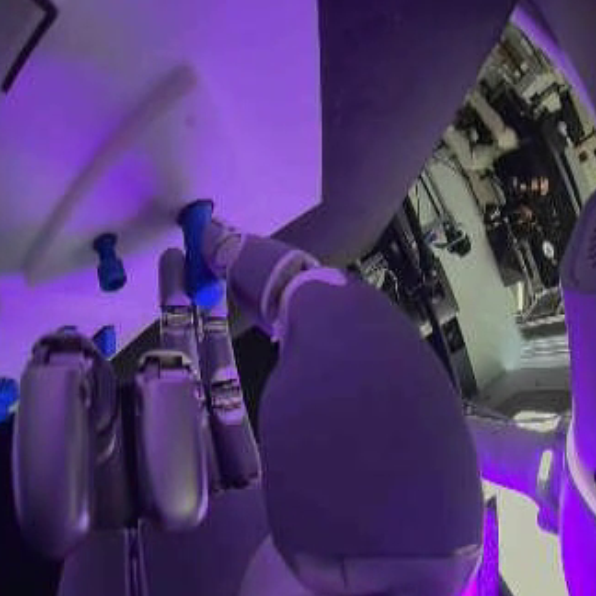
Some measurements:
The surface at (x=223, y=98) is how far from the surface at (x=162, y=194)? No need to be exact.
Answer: 5 centimetres
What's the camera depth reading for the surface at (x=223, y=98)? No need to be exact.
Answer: 9 centimetres
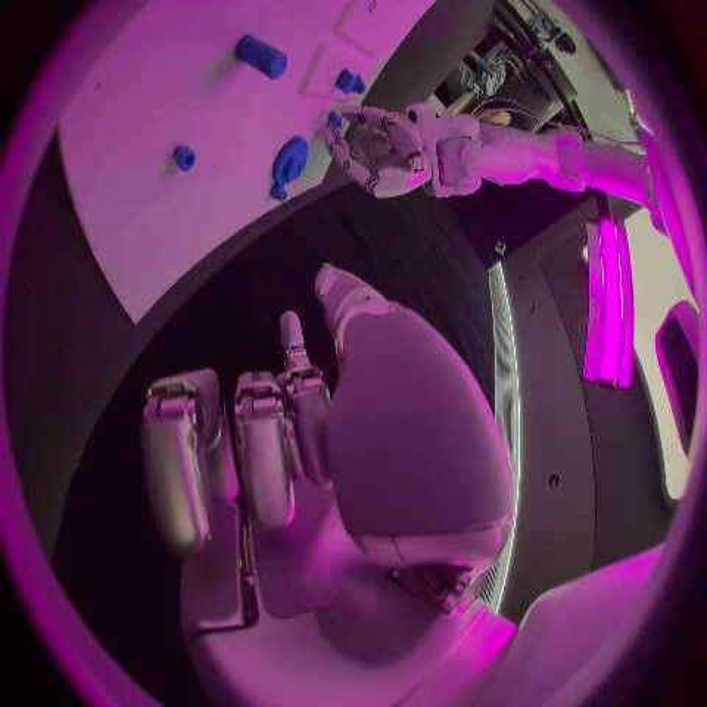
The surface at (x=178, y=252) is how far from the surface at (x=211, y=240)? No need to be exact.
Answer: 5 centimetres
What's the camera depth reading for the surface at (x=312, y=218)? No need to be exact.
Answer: 43 centimetres
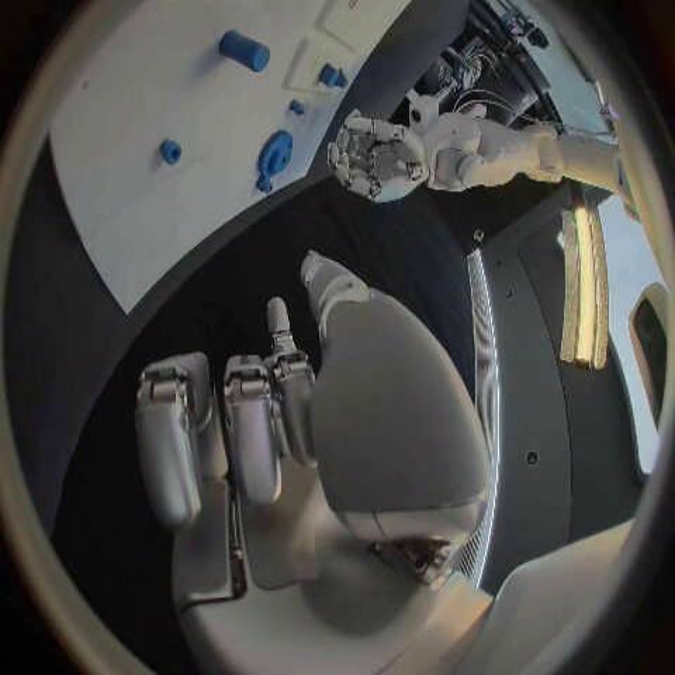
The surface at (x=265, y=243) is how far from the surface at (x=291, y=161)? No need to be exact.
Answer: 14 centimetres
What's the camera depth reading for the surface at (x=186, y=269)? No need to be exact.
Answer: 23 centimetres
